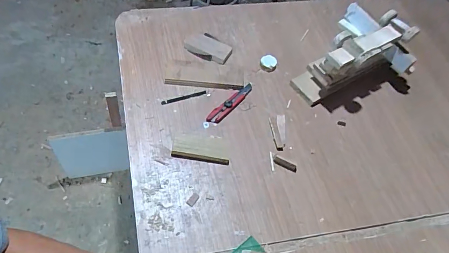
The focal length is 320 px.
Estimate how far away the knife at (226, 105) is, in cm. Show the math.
Edges: (208, 122), (251, 83)
Physical span across the line of sight ≈ 15.5 cm
Apparent span = sqrt((251 - 208)^2 + (122 - 83)^2) = 58 px
Depth = focal length * physical span / apparent span = 320 * 15.5 / 58 = 85.5 cm
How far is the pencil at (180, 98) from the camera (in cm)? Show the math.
Edges: (160, 103), (206, 92)
Physical span across the line of sight ≈ 12.8 cm
Apparent span = sqrt((206 - 160)^2 + (103 - 92)^2) = 47 px
Depth = focal length * physical span / apparent span = 320 * 12.8 / 47 = 87.1 cm
